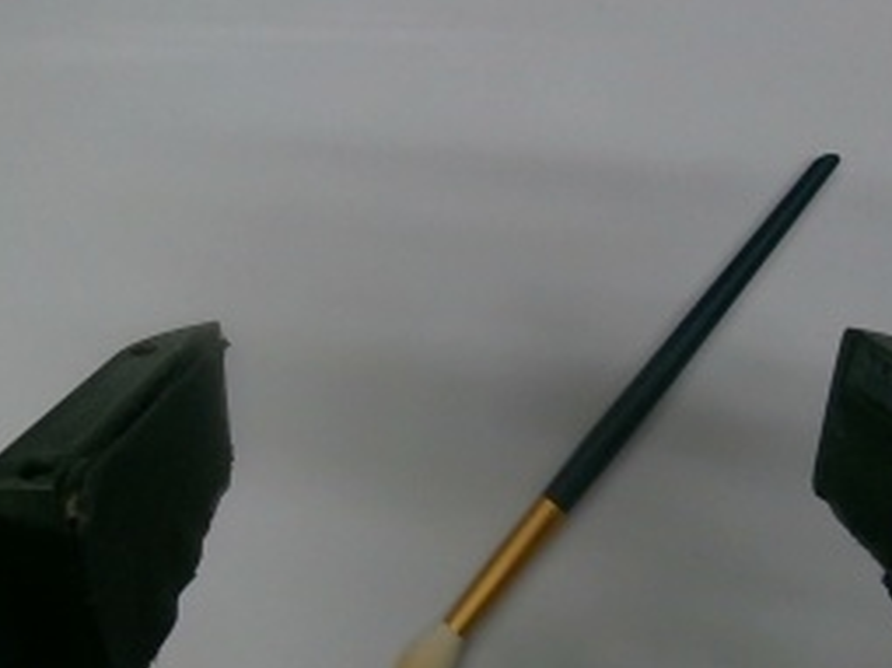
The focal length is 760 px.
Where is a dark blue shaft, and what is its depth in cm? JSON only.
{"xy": [603, 442], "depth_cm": 17.4}
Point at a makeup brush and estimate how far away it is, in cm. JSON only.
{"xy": [428, 655], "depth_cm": 16.9}
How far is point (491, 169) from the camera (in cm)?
20.4
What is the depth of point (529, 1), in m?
0.22
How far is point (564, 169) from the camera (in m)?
0.20
